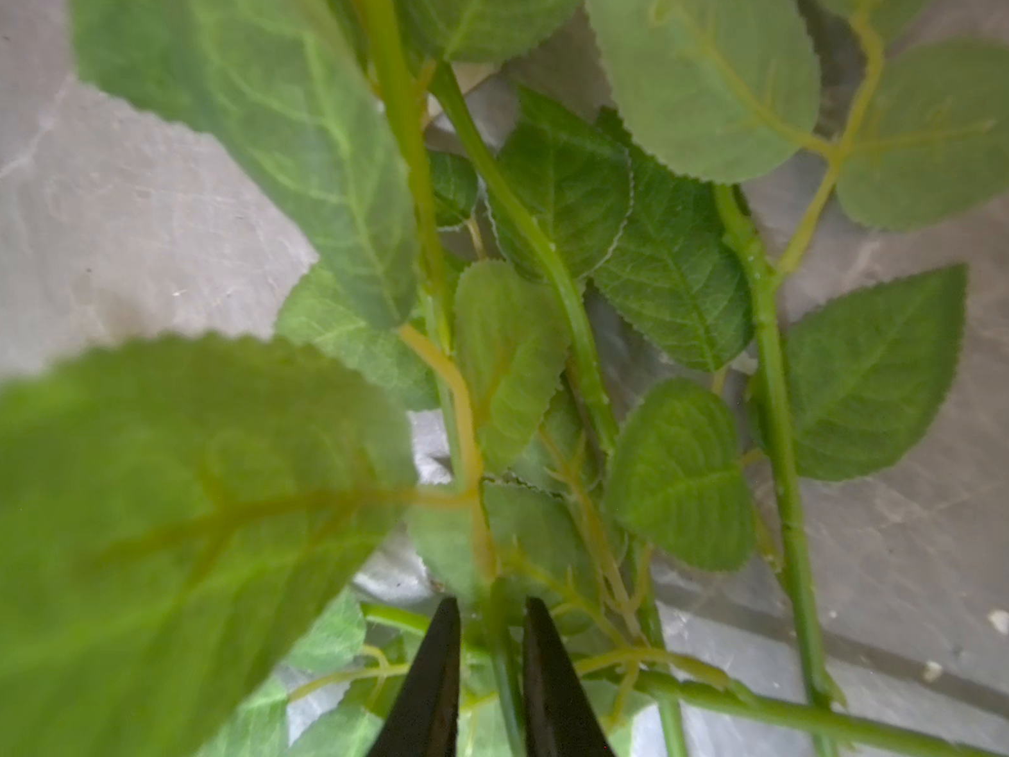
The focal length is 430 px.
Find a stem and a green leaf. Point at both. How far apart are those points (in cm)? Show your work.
Stem: pixel (741, 234), depth ≈ 9.4 cm
Green leaf: pixel (723, 122), depth ≈ 8.3 cm
Difference in the image plane ≈ 2.0 cm
Depth difference = 9.4 - 8.3 = 1.1 cm
Straight-line distance = √(difference in the image plane² + depth difference²) = √(2.0² + 1.1²) = 2.3 cm
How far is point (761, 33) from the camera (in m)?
0.080
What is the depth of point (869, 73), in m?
0.092
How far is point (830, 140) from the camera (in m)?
0.095
